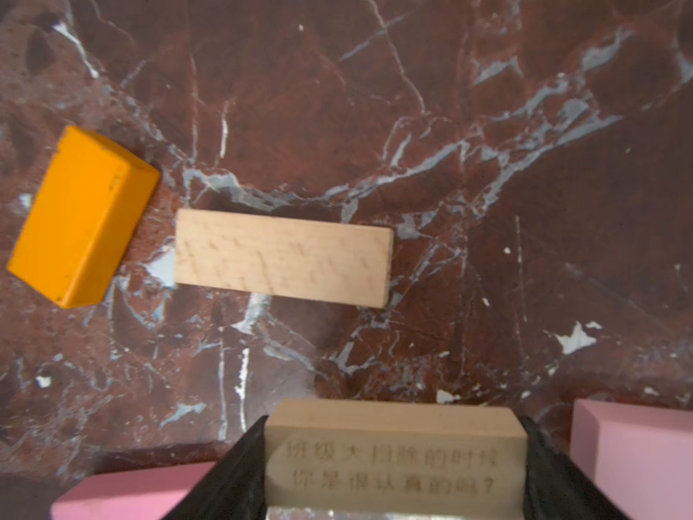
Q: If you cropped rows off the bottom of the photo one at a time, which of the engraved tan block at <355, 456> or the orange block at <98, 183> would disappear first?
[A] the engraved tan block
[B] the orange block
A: A
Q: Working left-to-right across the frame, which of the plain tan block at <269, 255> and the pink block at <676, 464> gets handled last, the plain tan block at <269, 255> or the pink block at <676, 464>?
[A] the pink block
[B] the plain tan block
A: A
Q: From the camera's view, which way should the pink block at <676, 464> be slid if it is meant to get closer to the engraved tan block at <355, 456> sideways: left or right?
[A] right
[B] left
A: B
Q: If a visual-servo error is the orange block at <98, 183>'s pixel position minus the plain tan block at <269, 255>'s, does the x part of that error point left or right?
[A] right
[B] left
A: B
